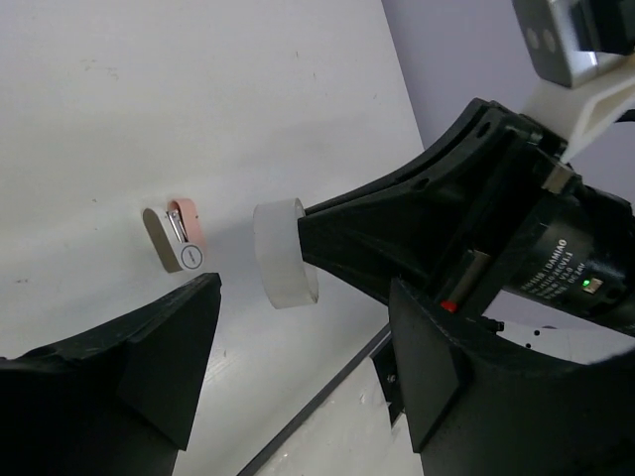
What's the z-distance of the spot at (432, 428) from the camera?
a: 0.061 meters b: 0.131 meters c: 0.089 meters
c
What's the z-distance of the spot at (265, 44) from the camera?
a: 0.809 meters b: 0.474 meters
b
What's the z-distance of the spot at (491, 54) from the camera?
a: 0.658 meters b: 3.072 meters c: 1.422 meters
a
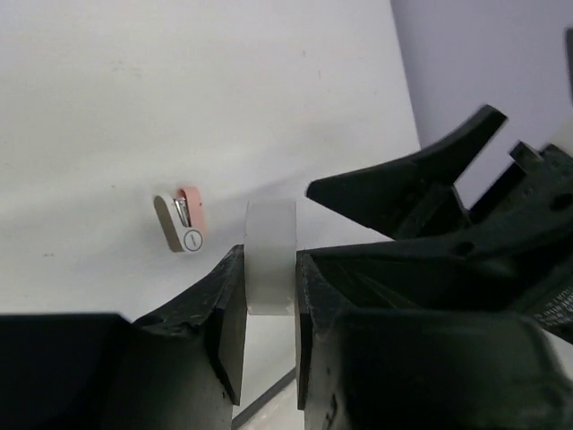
What's the z-distance of the spot at (306, 327) from the camera?
a: 0.040 meters b: 0.057 meters c: 0.081 meters d: 0.116 meters
c
What's the z-distance of the spot at (500, 224) from the camera?
a: 0.128 meters b: 0.089 meters
a
What's the z-distance of the spot at (195, 22) from the camera?
a: 0.843 meters b: 0.387 meters
b
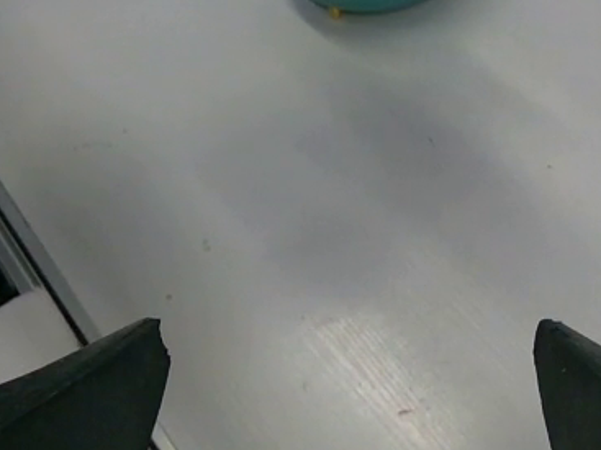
What's the z-distance of the spot at (320, 4) from the camera?
a: 0.722 meters b: 0.493 meters
b
What's the z-distance of the spot at (135, 107) from the camera?
a: 0.487 meters b: 1.386 meters c: 0.978 meters d: 0.690 meters
a
What's the z-distance of the spot at (279, 393) from the camera?
a: 0.362 meters b: 0.176 meters c: 1.520 meters d: 0.741 meters
a
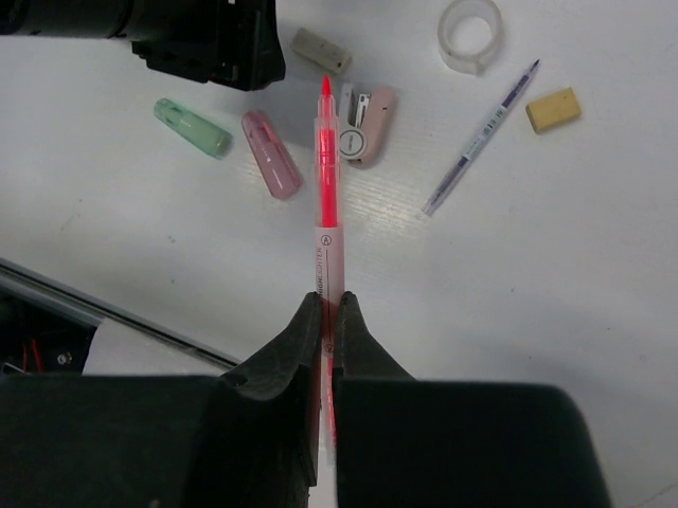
What's the z-distance of the spot at (137, 101) from the camera?
a: 0.241 meters b: 0.412 meters
b
What's the z-distance of the spot at (565, 72) from the camera?
a: 0.034 meters b: 0.318 meters c: 0.151 meters d: 0.072 meters
b
What's the z-distance of the spot at (264, 131) from the camera?
a: 0.369 meters b: 0.695 meters c: 0.196 meters d: 1.311 meters
a
